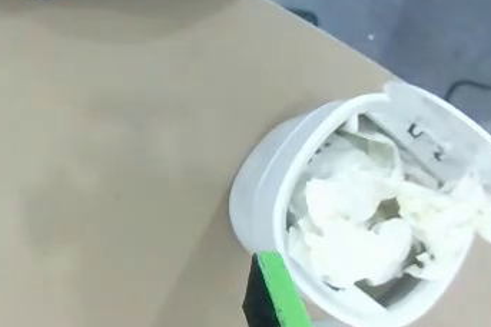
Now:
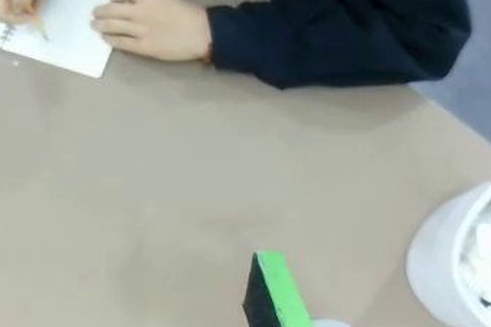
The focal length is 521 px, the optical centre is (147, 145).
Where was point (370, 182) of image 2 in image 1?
[171, 108]
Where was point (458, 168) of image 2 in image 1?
[297, 78]
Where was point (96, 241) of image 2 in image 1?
out of view
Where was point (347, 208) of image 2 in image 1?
[141, 146]
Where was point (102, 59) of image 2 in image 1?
out of view
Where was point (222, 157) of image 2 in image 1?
out of view
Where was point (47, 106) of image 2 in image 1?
out of view
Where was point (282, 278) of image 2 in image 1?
on the gripper
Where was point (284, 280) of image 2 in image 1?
on the gripper
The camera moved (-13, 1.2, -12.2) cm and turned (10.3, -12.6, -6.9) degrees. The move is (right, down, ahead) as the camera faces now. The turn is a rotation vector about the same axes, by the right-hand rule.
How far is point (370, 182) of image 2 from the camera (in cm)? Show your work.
Match in image 1: (171, 108)
Lens distortion: too large to triangulate
Estimated depth ~ 52.2 cm
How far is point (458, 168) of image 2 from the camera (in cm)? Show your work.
Match in image 1: (297, 78)
Lens distortion: too large to triangulate
Estimated depth ~ 50.8 cm
